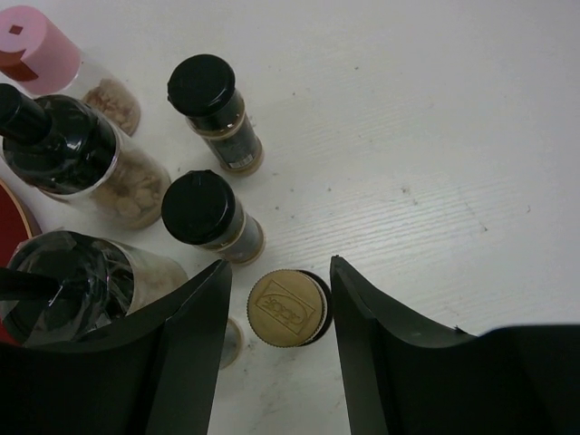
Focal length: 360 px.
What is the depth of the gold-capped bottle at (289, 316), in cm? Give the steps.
True size ≈ 2.7 cm
Opposite edges: (289, 269), (289, 347)
Size in pixels = 347 − 269 = 78 px
Distance = focal length × true size / size in pixels = 360 × 2.7 / 78 = 12.5 cm
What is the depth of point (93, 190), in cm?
22.3
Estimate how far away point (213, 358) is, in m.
0.116
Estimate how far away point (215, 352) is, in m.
0.119
